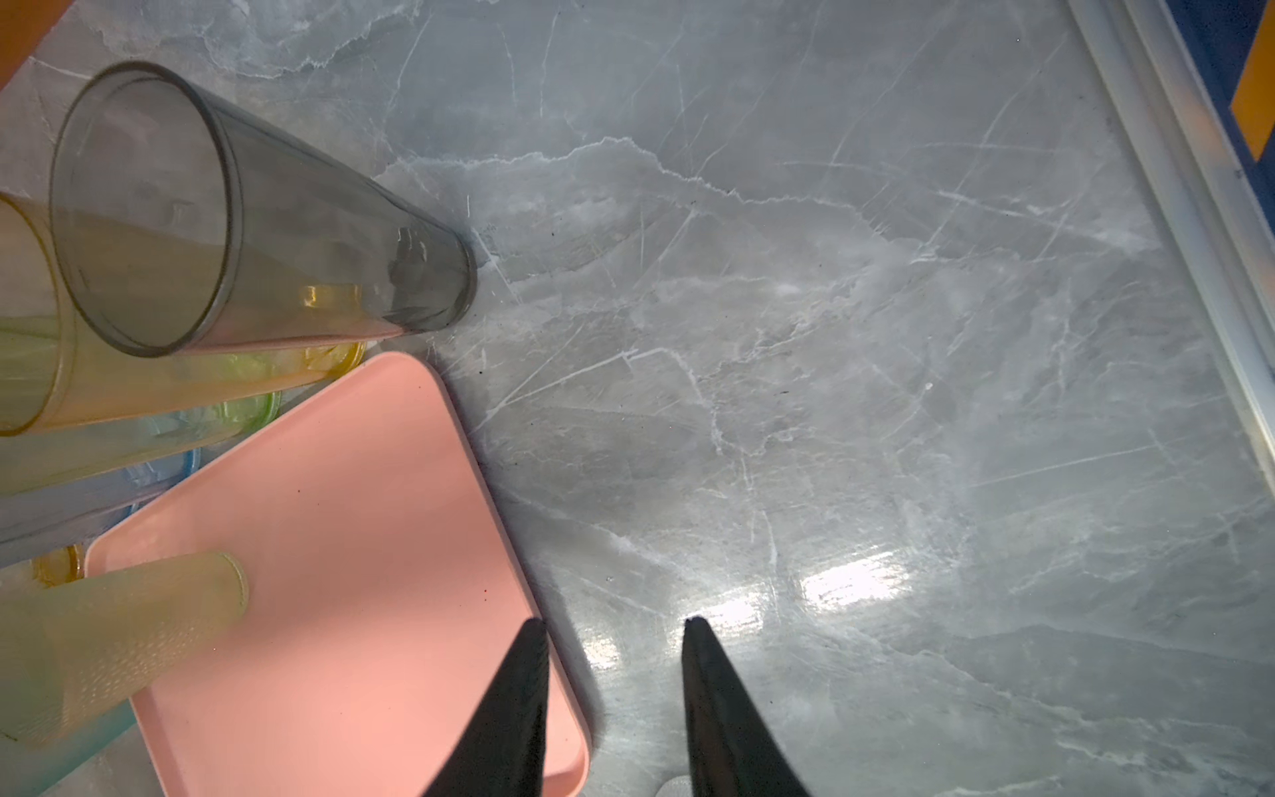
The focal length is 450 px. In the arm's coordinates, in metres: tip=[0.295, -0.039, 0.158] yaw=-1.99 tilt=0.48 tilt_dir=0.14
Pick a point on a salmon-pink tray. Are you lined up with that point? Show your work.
Salmon-pink tray: pixel (329, 701)
Going straight down, the gripper lands at: (701, 475)
Error right in the picture: about -0.259 m
Error up in the picture: about -0.171 m
Picture right, in the arm's axes = (cos(yaw), sin(yaw)) = (cos(-1.99), sin(-1.99)) = (-0.407, -0.913)
Picture up, in the arm's axes = (-sin(yaw), cos(yaw)) = (0.913, -0.407)
Move = error right * picture right + error up * picture up = -0.259 * (-0.407, -0.913) + (-0.171) * (0.913, -0.407) = (-0.051, 0.306) m
Goal = tip + move = (0.295, -0.039) + (-0.051, 0.306) = (0.244, 0.267) m
Distance to move = sqrt((-0.051)^2 + 0.306^2) = 0.310 m
Lined up (within 0.02 m)? 0.310 >= 0.02, so no
